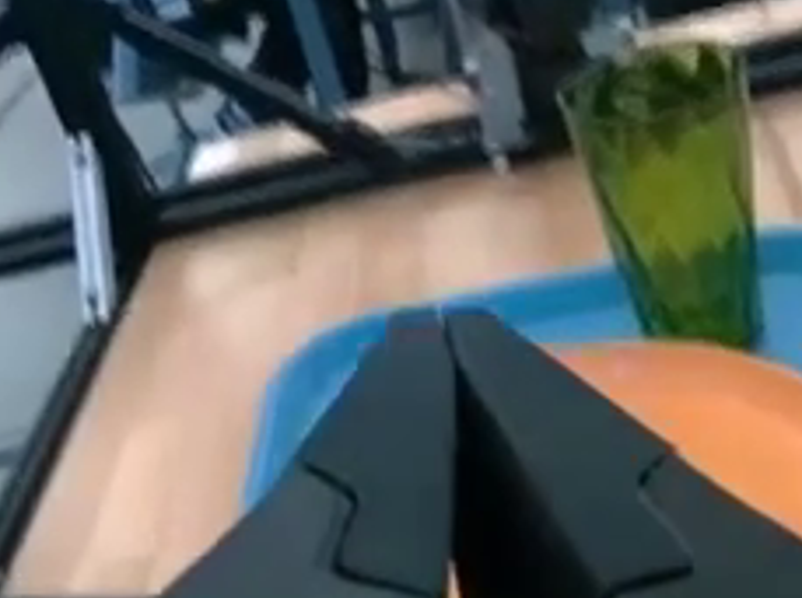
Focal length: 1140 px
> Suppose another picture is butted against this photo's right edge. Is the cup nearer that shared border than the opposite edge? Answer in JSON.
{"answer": "yes"}
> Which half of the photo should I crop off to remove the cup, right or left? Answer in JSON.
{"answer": "right"}
